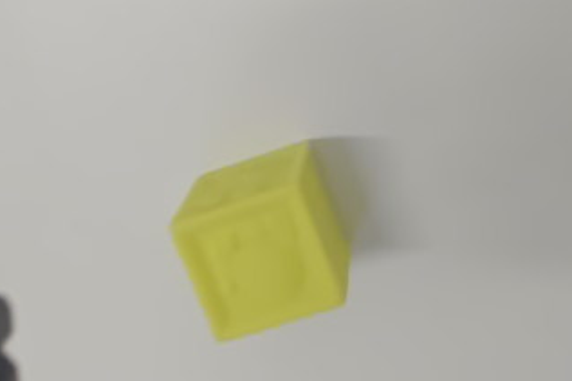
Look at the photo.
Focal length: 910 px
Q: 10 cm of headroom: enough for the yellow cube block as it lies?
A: yes
